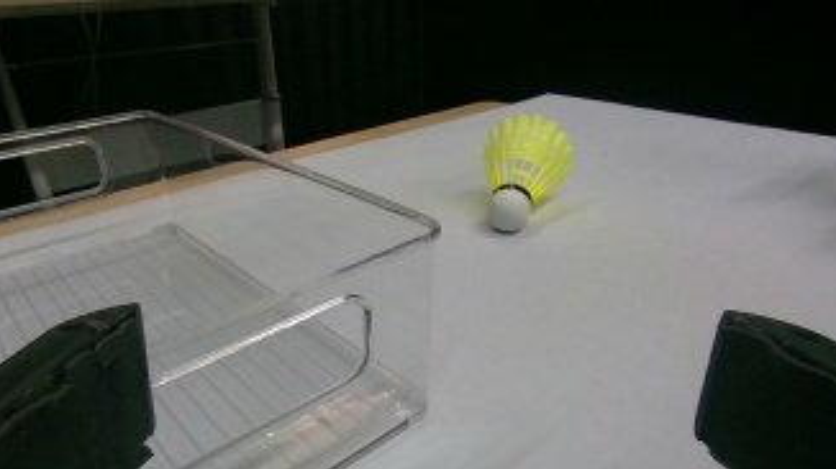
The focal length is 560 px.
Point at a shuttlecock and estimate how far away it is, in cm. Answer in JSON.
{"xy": [529, 147], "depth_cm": 36.6}
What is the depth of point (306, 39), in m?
1.68
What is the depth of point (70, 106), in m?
1.54
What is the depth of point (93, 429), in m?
0.07
